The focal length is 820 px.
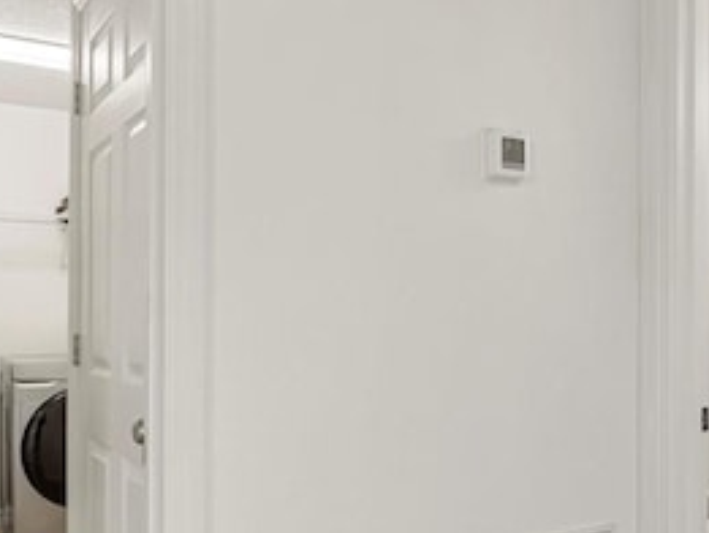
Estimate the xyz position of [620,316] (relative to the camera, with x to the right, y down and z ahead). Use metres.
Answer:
(0.63, 0.12, 1.99)

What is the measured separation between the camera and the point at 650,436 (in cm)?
197

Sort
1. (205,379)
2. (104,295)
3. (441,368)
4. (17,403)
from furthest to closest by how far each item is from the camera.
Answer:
(17,403) → (104,295) → (441,368) → (205,379)

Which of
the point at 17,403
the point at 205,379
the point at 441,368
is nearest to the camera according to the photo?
the point at 205,379

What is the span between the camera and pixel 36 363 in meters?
4.08

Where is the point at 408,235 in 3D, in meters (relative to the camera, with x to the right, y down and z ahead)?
(0.11, -0.06, 1.66)

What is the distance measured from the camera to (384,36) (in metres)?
1.66

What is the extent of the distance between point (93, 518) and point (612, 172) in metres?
1.63

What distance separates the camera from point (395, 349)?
1.64m

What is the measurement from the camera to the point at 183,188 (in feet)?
4.64

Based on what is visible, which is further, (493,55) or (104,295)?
(104,295)

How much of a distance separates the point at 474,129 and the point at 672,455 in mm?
902

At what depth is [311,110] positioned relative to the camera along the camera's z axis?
5.11 ft

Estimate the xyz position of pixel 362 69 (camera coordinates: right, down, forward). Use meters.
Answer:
(0.01, -0.38, 1.62)

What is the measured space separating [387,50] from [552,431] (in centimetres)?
91

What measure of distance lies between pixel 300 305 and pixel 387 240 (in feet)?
0.78

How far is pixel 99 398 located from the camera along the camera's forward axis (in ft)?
7.04

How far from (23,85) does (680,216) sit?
3.53 m

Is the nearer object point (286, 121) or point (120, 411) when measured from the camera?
point (286, 121)

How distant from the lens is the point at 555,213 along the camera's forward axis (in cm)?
189

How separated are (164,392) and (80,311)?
1.13m

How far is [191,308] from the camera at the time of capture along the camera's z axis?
4.59 feet

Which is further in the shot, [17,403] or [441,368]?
[17,403]
